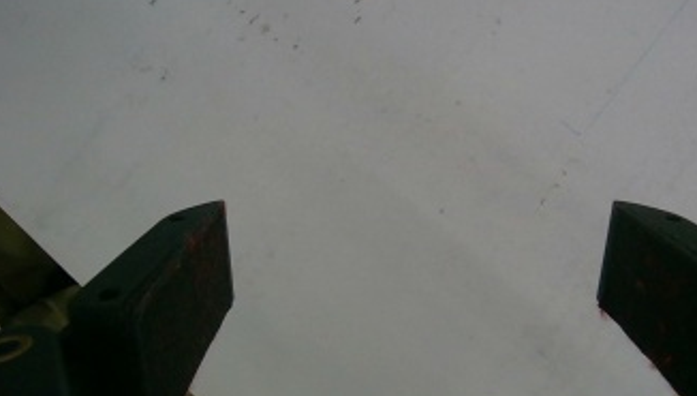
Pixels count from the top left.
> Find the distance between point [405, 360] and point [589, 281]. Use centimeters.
10.6 centimeters.
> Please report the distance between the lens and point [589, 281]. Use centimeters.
23.9 centimeters.
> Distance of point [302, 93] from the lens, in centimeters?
27.1 centimeters.
